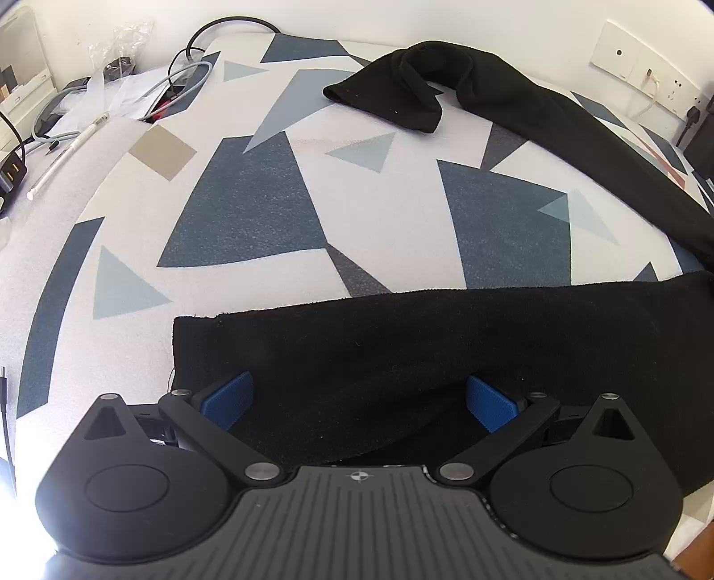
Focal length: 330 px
**Question:** Less than 15cm from the camera: is that where the surface at (174, 212) is? (yes/no)
**Answer:** no

**Question:** Work out how far the surface at (545, 39) is from the camera's viewpoint. Tell me briefly.
**Answer:** About 31.3cm from the camera.

**Question:** From the camera's point of view, is the surface at (566, 177) more than 40cm away? (yes/no)
**Answer:** no

**Question:** which is deeper the surface at (512, 437) or the surface at (427, 142)
Tell me briefly.
**Answer:** That would be the surface at (427, 142).

**Question:** Work out how far the surface at (566, 177) is from the surface at (499, 351). Tell me briefly.
**Answer:** About 20.9cm, straight-line.

**Question:** ok so the surface at (499, 351) and the surface at (623, 257), which one is further away from the camera in this shot
Tell me briefly.
**Answer:** The surface at (623, 257), I'd say.

